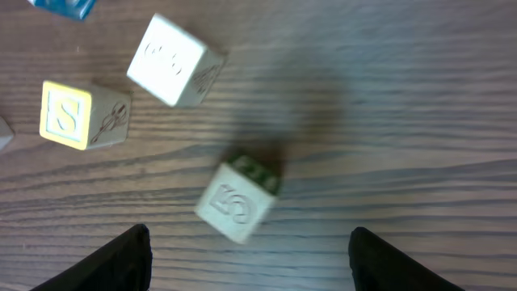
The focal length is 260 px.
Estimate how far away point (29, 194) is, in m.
0.189
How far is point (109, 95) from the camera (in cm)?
14.2
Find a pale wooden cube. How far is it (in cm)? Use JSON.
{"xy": [174, 68], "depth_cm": 11.8}
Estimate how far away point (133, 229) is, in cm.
8.8
